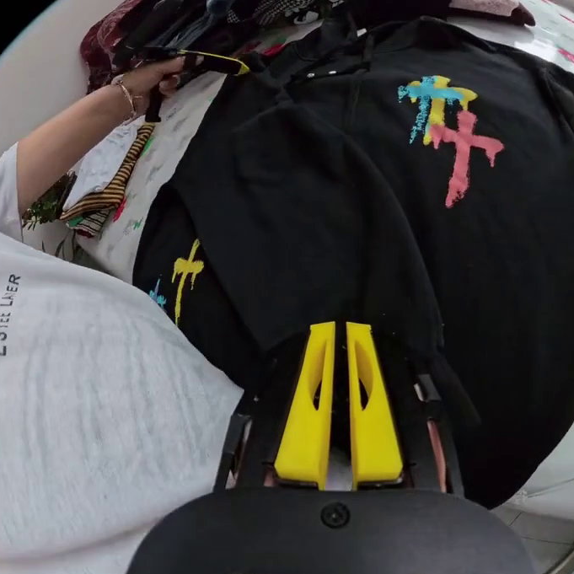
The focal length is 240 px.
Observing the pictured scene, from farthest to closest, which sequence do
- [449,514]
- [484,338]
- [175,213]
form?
[175,213]
[484,338]
[449,514]

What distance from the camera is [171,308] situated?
30.5cm

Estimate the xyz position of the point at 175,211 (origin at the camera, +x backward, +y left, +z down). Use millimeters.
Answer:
(-367, 183, -128)

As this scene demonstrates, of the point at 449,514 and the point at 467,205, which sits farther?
the point at 467,205

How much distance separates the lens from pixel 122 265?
0.49 metres

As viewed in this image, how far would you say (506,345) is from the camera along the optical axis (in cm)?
11.6

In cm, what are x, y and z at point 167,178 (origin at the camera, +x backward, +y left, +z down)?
(-46.2, 26.0, -23.8)

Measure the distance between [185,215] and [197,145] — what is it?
0.13 metres

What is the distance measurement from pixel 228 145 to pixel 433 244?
1.006ft

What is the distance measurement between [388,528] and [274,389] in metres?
0.06

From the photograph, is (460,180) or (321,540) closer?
(321,540)

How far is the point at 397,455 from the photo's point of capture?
0.161 ft

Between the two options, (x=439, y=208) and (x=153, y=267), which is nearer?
(x=439, y=208)

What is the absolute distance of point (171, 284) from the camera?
12.59 inches

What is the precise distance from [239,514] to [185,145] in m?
0.60

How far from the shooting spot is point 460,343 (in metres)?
0.14

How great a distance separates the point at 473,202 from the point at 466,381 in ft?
0.47

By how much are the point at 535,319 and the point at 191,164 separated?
0.47 metres

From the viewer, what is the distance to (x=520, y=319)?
113 millimetres

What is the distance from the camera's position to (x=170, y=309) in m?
0.30

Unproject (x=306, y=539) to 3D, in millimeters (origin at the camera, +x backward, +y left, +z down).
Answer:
(-30, -1, 51)

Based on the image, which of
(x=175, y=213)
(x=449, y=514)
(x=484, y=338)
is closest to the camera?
(x=449, y=514)

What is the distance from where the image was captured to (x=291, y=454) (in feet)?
0.18
